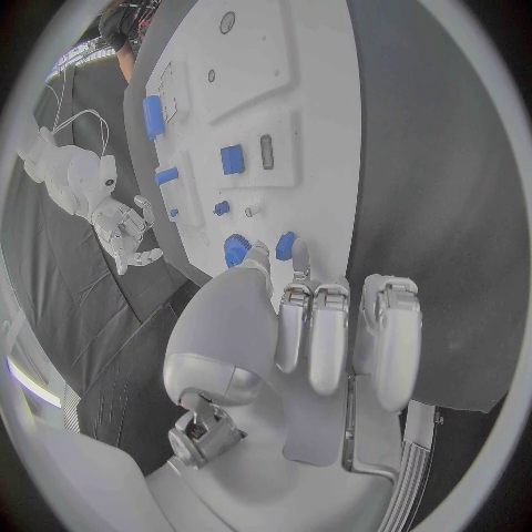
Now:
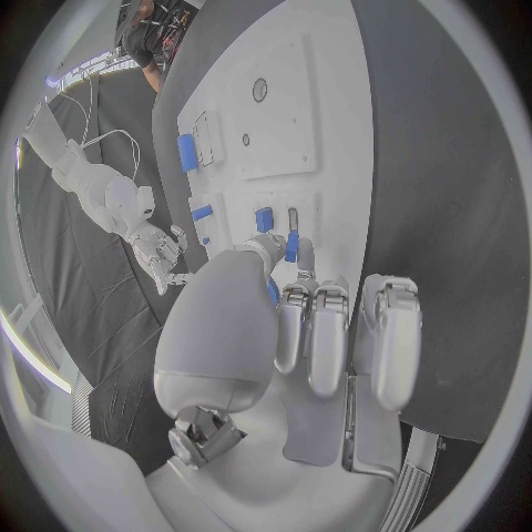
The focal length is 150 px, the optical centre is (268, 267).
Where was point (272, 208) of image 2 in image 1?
[241, 145]
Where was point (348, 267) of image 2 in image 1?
[340, 202]
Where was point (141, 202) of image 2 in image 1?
[102, 173]
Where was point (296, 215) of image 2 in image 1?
[270, 143]
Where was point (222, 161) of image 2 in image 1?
[187, 112]
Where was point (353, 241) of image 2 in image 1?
[344, 164]
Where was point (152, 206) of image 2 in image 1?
[114, 176]
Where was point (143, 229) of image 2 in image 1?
[106, 206]
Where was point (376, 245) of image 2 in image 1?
[374, 168]
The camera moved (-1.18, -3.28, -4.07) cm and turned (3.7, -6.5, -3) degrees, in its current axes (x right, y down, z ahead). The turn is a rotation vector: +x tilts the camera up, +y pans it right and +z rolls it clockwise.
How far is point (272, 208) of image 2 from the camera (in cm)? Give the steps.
In image 1: (241, 145)
Lens distortion: too large to triangulate
Estimated depth ≈ 17.8 cm
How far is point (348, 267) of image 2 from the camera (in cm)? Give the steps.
In image 1: (340, 202)
Lens distortion: too large to triangulate
Estimated depth ≈ 14.7 cm
